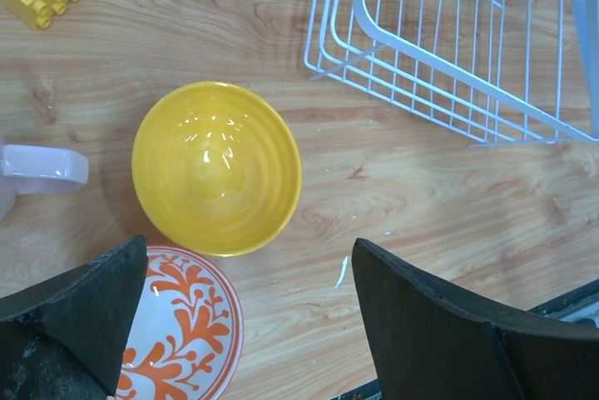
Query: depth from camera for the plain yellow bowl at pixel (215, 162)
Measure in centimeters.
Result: 28.3 cm
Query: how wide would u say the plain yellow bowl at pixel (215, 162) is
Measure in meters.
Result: 0.125 m
